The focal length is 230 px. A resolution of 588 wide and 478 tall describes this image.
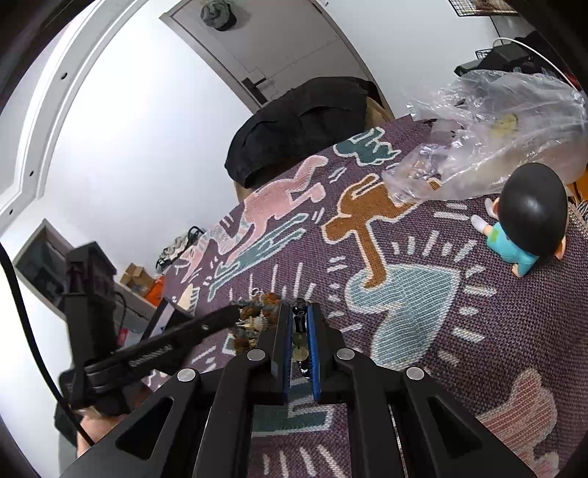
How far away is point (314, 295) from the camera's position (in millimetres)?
256

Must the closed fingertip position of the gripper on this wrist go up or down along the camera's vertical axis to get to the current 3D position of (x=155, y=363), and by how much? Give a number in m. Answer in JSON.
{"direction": "down", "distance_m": 0.035}

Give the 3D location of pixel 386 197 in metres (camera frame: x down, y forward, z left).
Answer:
(-0.073, 0.278, -0.118)

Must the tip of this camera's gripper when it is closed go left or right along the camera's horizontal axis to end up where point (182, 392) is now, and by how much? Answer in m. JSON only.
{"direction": "left", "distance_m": 0.037}

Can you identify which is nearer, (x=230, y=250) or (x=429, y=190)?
(x=429, y=190)

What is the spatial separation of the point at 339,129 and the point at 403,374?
56.8cm

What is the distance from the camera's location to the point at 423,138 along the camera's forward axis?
11.97 inches

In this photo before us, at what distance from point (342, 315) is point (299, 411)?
0.105 metres

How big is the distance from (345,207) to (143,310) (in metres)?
3.090

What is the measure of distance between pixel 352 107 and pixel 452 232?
1.474 ft

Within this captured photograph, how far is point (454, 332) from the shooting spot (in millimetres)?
137

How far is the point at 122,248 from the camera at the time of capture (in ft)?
6.563

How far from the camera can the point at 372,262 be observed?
23.2 centimetres

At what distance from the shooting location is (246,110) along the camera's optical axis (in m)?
1.360

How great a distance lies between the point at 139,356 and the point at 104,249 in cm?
287.5

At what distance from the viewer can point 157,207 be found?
1763 mm

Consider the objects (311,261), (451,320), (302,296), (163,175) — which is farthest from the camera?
(163,175)

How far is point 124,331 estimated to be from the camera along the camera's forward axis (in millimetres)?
2768

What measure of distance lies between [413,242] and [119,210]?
244.0cm

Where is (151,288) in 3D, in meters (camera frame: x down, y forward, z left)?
(0.425, 2.283, 1.738)

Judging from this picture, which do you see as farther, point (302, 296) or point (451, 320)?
point (302, 296)

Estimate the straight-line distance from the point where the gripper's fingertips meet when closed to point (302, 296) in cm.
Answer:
13.6

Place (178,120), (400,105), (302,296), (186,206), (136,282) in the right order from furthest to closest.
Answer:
(136,282) → (186,206) → (178,120) → (400,105) → (302,296)

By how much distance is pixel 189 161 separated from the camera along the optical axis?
1.552 metres

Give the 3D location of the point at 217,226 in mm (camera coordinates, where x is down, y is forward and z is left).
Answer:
(-65, 528, 196)

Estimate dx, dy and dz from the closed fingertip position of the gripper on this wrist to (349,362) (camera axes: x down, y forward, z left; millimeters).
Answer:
(2, -57, -17)

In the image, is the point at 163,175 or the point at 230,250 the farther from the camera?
the point at 163,175
